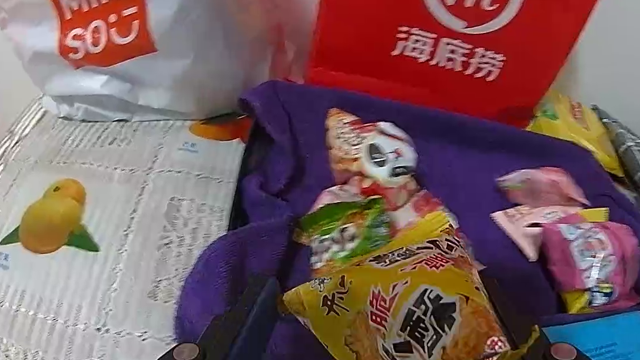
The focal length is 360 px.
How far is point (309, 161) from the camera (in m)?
0.271
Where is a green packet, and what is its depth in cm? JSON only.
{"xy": [342, 231], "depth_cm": 17.4}
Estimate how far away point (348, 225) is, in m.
0.173
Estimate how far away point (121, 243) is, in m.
0.182
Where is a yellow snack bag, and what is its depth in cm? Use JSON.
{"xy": [407, 319], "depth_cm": 8.6}
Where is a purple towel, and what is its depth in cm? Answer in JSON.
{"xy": [463, 154], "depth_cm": 33.0}
